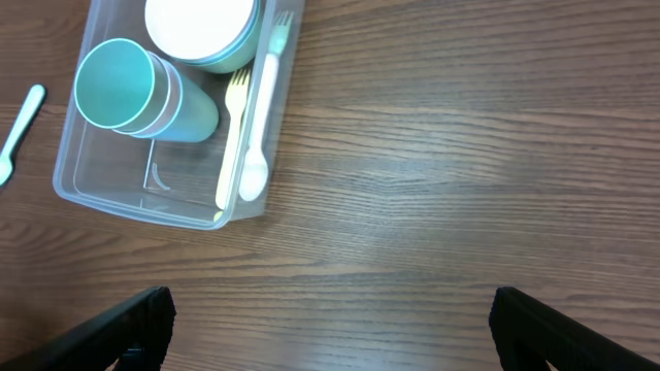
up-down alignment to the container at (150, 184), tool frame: Down 0.095m
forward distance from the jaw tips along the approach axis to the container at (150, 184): 0.288m
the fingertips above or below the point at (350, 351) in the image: Above
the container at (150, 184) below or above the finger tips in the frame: Above
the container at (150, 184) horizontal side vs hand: Left
